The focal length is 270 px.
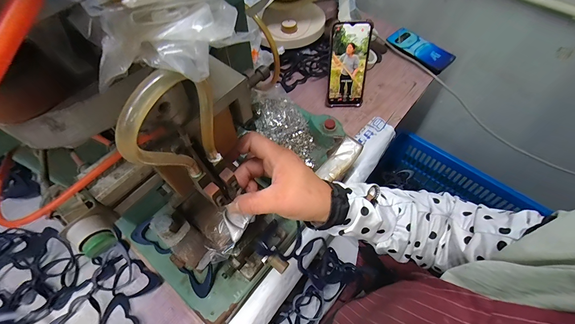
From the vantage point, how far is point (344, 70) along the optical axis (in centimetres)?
55.5

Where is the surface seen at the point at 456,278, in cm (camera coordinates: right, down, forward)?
(16.4, 11.3, 26.3)

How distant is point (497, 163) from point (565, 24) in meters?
0.566

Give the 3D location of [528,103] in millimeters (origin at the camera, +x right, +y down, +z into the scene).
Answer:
(711, -173, 796)

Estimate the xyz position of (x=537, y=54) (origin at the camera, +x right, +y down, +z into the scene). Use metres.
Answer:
(0.747, -0.322, 0.806)

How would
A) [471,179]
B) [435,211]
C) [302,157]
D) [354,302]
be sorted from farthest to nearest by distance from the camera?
[471,179] → [302,157] → [354,302] → [435,211]

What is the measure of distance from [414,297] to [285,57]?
23.01 inches

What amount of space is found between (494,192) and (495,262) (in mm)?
807

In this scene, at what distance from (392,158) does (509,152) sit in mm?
416

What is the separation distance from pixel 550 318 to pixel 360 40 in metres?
0.480

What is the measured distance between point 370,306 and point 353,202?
0.147m

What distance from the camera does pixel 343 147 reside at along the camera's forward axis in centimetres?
46.4

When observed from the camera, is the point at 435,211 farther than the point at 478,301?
Yes

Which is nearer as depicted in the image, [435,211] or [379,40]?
[435,211]

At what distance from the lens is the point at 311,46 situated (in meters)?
0.700

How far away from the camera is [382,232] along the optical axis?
30.4 centimetres

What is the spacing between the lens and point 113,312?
0.403 metres

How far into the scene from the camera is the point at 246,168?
27.7cm

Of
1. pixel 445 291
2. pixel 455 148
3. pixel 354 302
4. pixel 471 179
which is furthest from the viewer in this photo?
pixel 455 148

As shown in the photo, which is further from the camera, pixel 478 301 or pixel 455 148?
pixel 455 148

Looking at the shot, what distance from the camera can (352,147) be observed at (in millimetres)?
462

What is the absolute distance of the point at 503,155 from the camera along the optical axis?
3.461 ft

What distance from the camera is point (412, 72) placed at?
656mm
